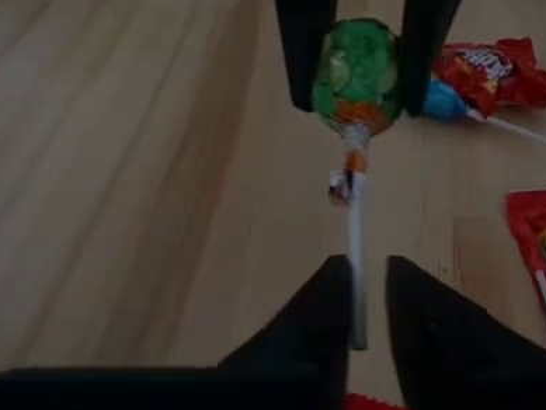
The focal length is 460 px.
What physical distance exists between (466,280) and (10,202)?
0.664ft

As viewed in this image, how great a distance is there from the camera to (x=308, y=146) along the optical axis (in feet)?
0.769

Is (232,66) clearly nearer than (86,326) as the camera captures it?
No

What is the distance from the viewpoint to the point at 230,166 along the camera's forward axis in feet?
0.745

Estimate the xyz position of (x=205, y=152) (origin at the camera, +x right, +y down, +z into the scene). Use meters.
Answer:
(-0.033, -0.026, 0.232)

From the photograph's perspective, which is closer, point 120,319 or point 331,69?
point 331,69

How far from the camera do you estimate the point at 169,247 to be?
0.200 m

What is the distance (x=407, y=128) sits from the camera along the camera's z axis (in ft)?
0.794

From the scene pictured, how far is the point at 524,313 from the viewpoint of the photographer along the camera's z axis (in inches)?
6.94

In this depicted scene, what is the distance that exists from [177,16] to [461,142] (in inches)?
7.85

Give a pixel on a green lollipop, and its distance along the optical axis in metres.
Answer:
(358, 77), 0.113 metres

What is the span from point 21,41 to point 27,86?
0.044 meters

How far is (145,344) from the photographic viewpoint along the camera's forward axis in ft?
0.575

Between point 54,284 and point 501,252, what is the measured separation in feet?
0.620

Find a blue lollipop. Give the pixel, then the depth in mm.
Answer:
(445, 98), 238 mm

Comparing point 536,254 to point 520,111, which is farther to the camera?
point 520,111

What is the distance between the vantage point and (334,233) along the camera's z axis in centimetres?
20.3

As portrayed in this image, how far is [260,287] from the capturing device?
0.188m

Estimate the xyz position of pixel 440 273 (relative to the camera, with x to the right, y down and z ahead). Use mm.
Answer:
(72, 29, 189)
